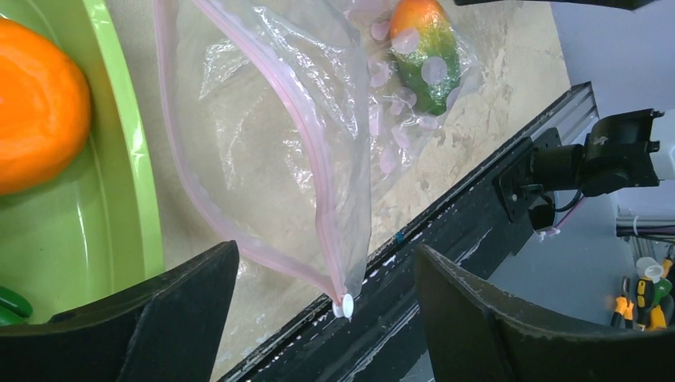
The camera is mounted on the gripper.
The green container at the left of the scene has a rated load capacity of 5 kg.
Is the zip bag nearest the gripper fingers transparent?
Yes, the zip bag is transparent.
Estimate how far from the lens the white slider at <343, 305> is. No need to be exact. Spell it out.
twenty-three centimetres
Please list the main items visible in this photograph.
The photograph shows a green container holding an orange object, a clear zip bag with a pink seal, a mango-like object in a dotted clear bag, black gripper fingers, and a black frame with a bracket.
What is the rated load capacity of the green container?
5 kg
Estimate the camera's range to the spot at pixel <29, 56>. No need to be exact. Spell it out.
fifteen centimetres
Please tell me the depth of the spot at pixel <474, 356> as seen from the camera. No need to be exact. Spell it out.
eight centimetres
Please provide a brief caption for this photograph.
Robot gripper approaching a clear zip bag
